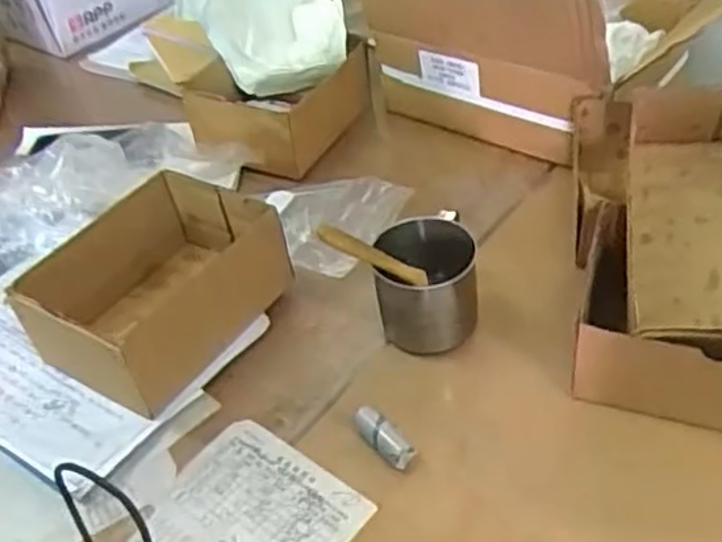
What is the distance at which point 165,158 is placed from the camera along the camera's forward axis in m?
0.880

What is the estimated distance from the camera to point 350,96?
3.130 ft

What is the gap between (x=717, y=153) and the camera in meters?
0.658

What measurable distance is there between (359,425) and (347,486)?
0.048 meters

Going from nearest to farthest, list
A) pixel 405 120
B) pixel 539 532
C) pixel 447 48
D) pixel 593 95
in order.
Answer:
pixel 539 532 → pixel 593 95 → pixel 447 48 → pixel 405 120

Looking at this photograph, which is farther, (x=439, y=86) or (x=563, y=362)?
(x=439, y=86)

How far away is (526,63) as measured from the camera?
2.758ft

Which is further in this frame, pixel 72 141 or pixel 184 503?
pixel 72 141

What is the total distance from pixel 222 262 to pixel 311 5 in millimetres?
355

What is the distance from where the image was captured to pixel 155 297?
80.5cm

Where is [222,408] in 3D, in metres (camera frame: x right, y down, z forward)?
(-0.116, 0.116, 0.686)

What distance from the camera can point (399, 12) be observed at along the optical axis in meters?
0.905

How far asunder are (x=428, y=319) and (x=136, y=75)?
0.717 m

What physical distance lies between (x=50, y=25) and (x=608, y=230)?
0.959 m

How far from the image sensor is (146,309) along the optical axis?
0.803 m

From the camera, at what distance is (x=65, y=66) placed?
1.293 metres

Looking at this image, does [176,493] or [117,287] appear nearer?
[176,493]

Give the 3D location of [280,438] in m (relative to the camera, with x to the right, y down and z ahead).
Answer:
(-0.065, 0.136, 0.655)

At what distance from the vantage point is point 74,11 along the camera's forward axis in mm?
1231

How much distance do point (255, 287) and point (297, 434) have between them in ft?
0.639

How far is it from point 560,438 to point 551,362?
0.274 ft

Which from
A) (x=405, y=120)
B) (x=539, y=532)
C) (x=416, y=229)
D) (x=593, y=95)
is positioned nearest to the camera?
(x=539, y=532)

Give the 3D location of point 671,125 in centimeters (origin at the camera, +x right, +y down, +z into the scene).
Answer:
(25.2, -11.8, 63.3)
